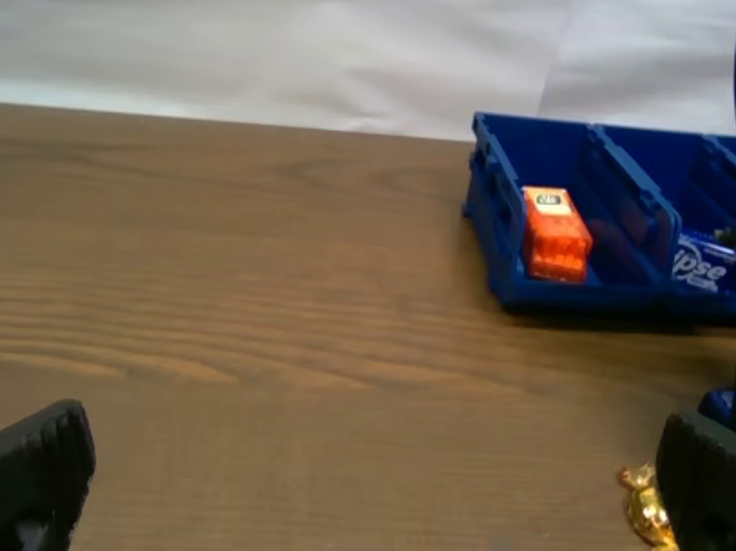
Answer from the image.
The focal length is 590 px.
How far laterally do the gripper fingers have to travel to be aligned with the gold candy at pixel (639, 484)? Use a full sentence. With respect to the gripper tips, the lateral displacement of the gold candy at pixel (639, 484) is 12.6 cm right.
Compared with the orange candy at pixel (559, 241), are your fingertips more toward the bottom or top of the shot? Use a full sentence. The fingertips are nearer the bottom of the shot than the orange candy at pixel (559, 241).
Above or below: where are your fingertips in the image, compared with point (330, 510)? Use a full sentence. In the image, the fingertips are above point (330, 510).
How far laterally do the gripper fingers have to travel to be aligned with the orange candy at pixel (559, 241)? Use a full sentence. With respect to the gripper tips, the lateral displacement of the orange candy at pixel (559, 241) is 11.6 cm right.
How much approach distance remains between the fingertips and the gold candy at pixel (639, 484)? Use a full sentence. For the fingertips to be even with the gold candy at pixel (639, 484), the arm must advance 13.6 cm.
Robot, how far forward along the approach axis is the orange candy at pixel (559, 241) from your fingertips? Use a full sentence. Ignoring sideways offset, the orange candy at pixel (559, 241) is ahead of the fingertips along the tool axis by 29.2 cm.
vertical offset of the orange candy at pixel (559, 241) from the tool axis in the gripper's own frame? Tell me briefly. You'd move 11.5 cm down.
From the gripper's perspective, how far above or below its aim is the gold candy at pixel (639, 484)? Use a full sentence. Seen from the wrist camera, the gold candy at pixel (639, 484) sits off the gripper axis vertically, at 16.5 cm down.
